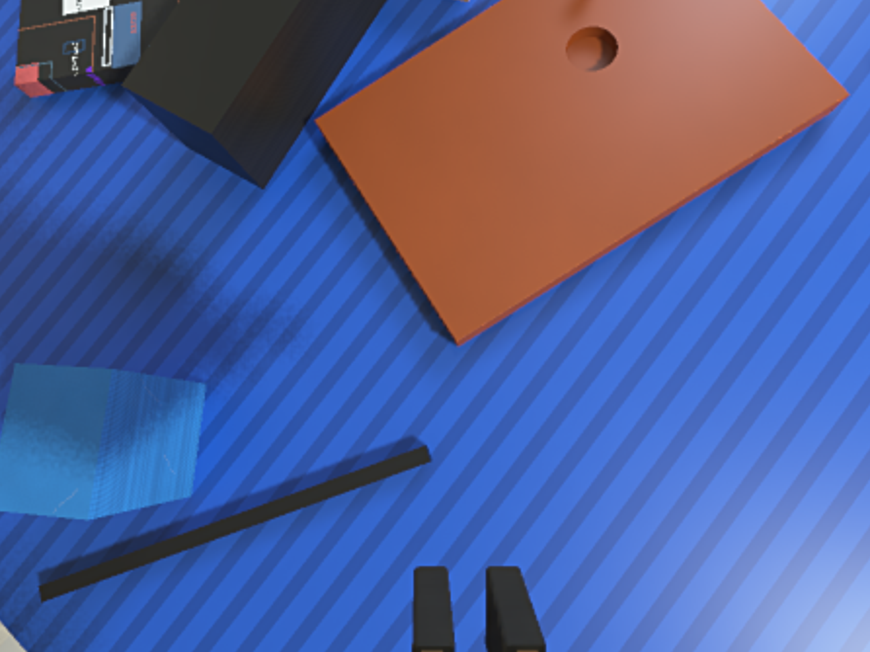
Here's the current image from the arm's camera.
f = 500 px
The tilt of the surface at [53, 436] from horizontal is 0 deg.
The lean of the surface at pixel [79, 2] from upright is 90 deg.
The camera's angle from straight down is 13 deg.
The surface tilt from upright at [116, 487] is 0 deg.
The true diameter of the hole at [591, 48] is 1.0 inches.
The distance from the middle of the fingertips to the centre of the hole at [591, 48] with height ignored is 9.4 inches.
